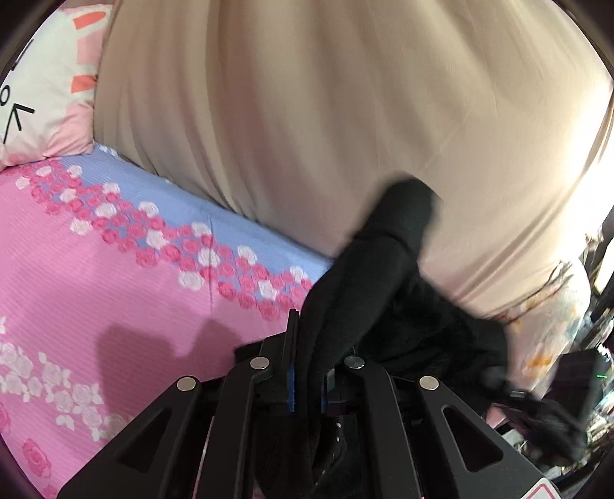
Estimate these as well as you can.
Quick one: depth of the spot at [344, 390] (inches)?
2.6
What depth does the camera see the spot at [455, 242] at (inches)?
17.2
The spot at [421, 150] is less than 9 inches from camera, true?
No.
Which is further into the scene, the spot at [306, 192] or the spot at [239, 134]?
spot at [306, 192]
